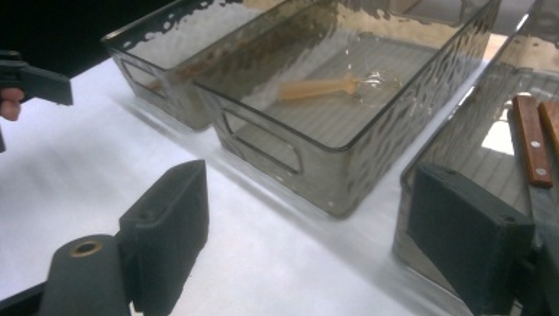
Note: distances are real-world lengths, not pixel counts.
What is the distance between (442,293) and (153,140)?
0.971 ft

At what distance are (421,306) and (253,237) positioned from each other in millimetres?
120

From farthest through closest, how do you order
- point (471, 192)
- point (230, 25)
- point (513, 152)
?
point (230, 25) → point (513, 152) → point (471, 192)

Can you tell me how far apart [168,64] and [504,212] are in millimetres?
447

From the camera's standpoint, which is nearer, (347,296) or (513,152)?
(347,296)

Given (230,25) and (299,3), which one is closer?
(299,3)

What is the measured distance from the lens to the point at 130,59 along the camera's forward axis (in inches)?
12.95

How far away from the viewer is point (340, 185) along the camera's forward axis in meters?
0.206

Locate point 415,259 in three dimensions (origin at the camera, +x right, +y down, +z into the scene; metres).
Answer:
(0.084, 0.062, 0.192)

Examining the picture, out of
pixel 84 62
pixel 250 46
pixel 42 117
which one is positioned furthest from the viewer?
pixel 84 62

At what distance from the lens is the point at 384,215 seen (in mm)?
231

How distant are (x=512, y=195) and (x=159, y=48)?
0.418m

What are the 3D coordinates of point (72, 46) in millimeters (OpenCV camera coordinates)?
(-349, -188, 527)

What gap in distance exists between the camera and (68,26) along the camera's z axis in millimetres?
516

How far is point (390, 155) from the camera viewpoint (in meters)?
0.245

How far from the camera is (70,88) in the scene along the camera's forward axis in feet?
0.872

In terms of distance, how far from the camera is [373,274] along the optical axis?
20.4 cm

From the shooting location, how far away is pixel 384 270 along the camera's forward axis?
20.4 cm

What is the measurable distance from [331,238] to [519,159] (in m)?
0.161

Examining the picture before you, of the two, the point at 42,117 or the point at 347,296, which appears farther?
the point at 42,117

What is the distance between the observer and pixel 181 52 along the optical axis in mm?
445

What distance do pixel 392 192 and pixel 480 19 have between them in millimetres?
169

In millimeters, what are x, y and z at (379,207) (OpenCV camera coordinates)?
(75, 37, 237)
